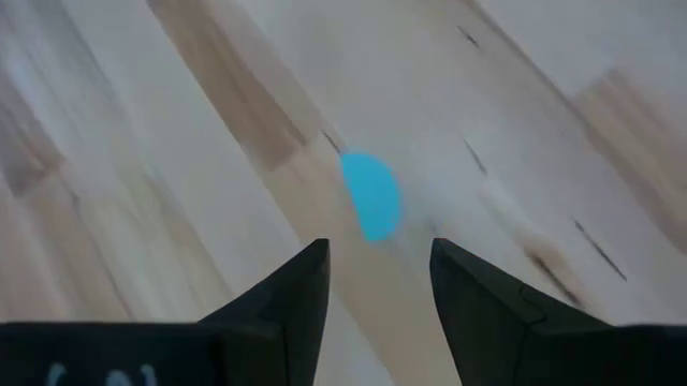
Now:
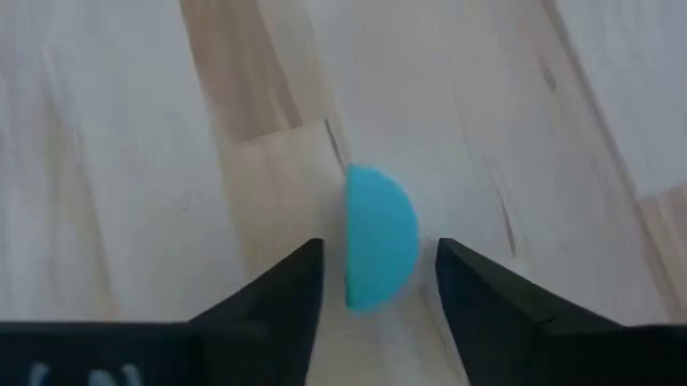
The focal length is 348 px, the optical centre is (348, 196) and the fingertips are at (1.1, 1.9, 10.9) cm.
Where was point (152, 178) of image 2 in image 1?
[231, 211]
